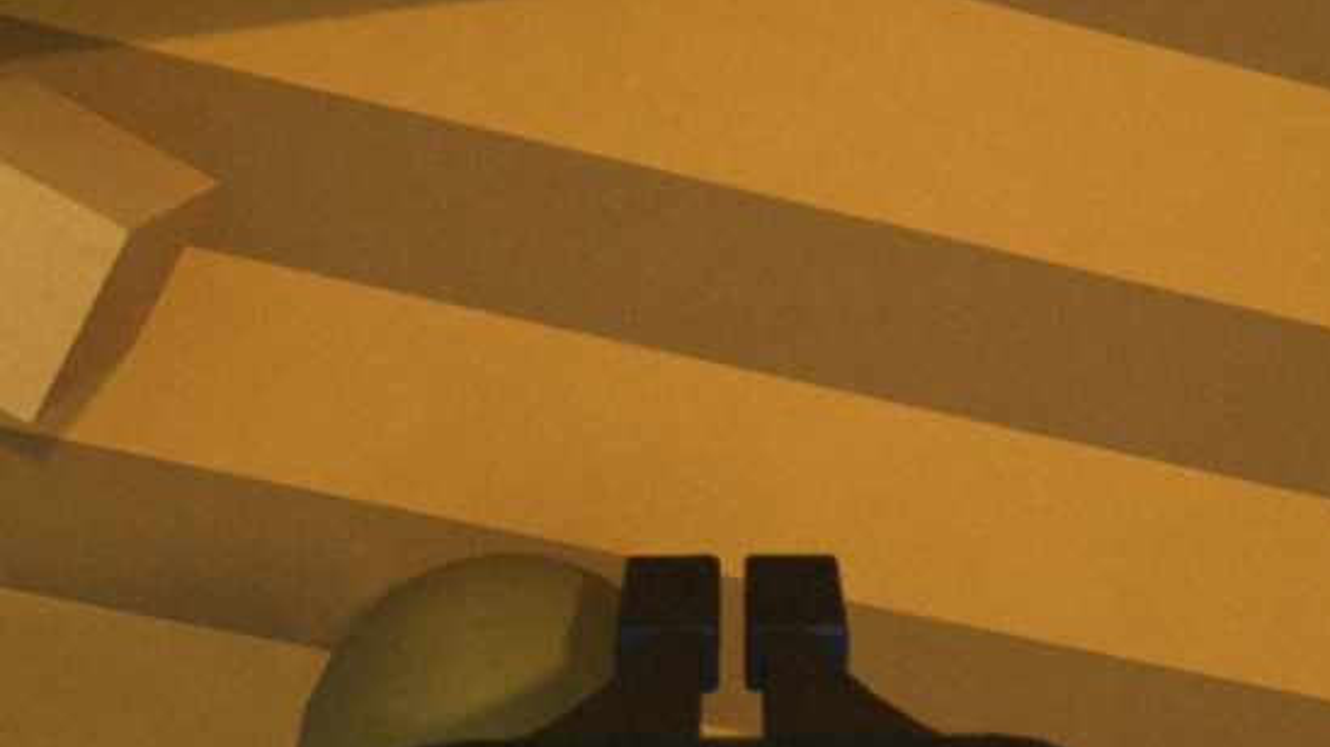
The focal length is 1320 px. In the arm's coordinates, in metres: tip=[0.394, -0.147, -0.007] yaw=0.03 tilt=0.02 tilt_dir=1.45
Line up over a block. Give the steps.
Block: pixel (81, 241)
Where the gripper would land: (731, 463)
Offset right in the picture ~ -0.066 m
Offset up in the picture ~ 0.036 m
Picture right, in the arm's axes = (cos(yaw), sin(yaw)) = (cos(0.03), sin(0.03)) = (1.000, 0.030)
Picture up, in the arm's axes = (-sin(yaw), cos(yaw)) = (-0.030, 1.000)
Move = offset right * picture right + offset up * picture up = -0.066 * (1.000, 0.030) + 0.036 * (-0.030, 1.000) = (-0.067, 0.034) m
Goal = tip + move = (0.394, -0.147) + (-0.067, 0.034) = (0.327, -0.113) m
Length of the move = sqrt((-0.067)**2 + 0.034**2) = 0.075 m
Lined up before moving (within 0.02 m)? 0.075 >= 0.02, so no
